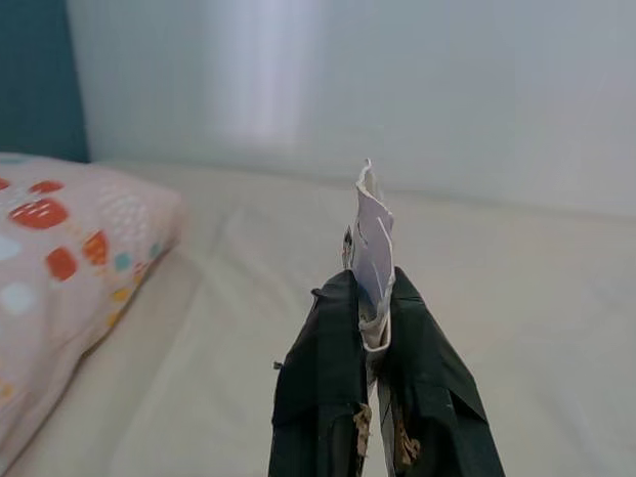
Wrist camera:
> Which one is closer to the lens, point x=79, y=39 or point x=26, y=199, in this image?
point x=26, y=199
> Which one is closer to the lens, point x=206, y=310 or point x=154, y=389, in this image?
point x=154, y=389
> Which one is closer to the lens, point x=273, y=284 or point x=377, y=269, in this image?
point x=377, y=269
